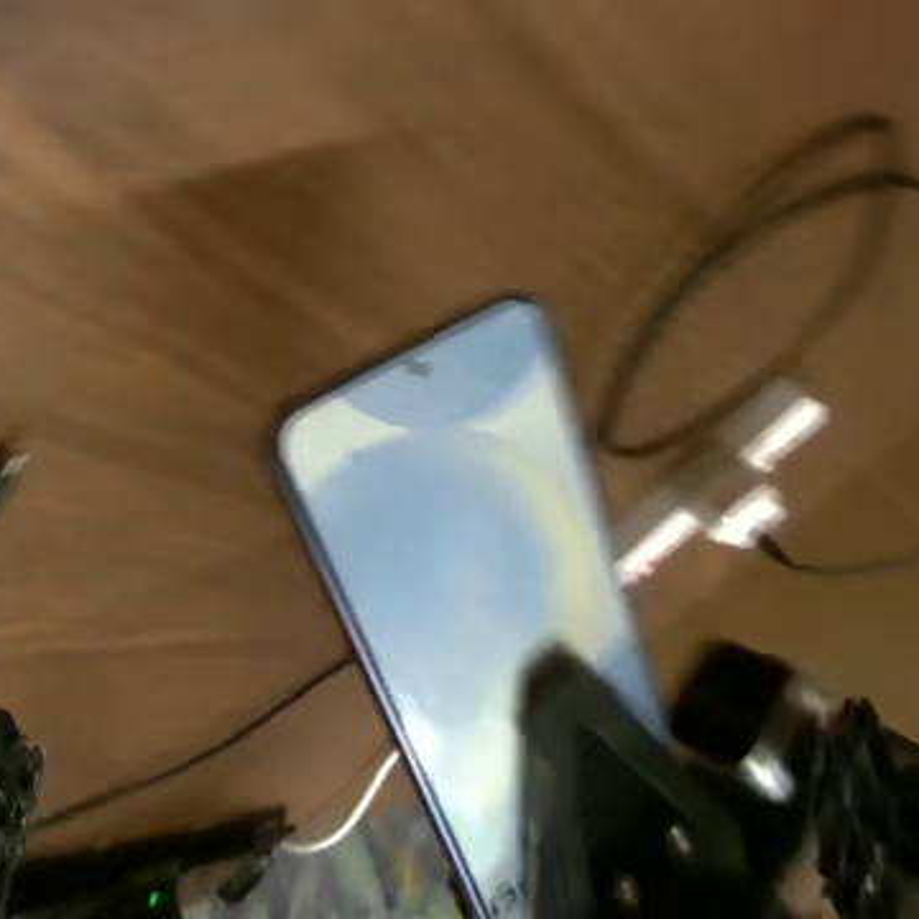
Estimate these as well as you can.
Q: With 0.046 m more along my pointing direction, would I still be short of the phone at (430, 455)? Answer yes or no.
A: yes
